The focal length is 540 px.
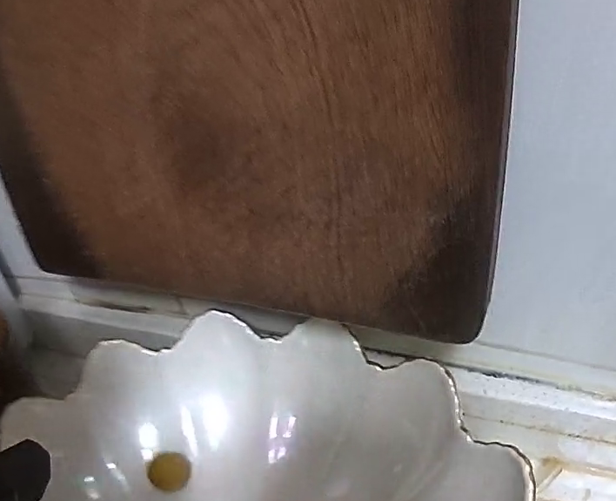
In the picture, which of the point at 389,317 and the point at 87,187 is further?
the point at 87,187

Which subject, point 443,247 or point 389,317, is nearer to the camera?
point 443,247

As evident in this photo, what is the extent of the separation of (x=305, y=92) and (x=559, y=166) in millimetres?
97

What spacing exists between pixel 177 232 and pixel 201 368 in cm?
8.1

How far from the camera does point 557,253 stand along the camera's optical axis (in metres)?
0.209

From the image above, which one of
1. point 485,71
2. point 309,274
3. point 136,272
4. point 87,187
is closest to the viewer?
point 485,71

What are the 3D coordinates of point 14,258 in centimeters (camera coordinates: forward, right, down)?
(38.1, -23.1, -0.8)

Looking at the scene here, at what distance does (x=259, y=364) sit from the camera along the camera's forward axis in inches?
11.00

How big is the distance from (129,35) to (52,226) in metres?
0.132

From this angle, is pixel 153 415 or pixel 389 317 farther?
pixel 153 415

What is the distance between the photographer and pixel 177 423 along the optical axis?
278 mm

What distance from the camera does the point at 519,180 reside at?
7.87 inches

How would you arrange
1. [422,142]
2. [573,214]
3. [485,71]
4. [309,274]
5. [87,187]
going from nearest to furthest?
[485,71] → [422,142] → [573,214] → [309,274] → [87,187]

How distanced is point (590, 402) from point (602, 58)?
168 millimetres

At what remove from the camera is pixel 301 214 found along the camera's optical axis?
21.0 cm

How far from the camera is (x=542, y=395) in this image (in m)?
0.244

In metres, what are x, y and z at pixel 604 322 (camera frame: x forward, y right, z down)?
(0.216, 0.133, 0.027)

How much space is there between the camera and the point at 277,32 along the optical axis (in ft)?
0.568

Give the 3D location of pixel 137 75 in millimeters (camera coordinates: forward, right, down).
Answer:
(205, -69, -74)

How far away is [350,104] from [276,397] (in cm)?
16.5

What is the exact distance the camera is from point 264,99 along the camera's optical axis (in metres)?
0.190

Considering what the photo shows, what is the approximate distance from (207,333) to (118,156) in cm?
10.6

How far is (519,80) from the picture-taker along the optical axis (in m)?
0.178
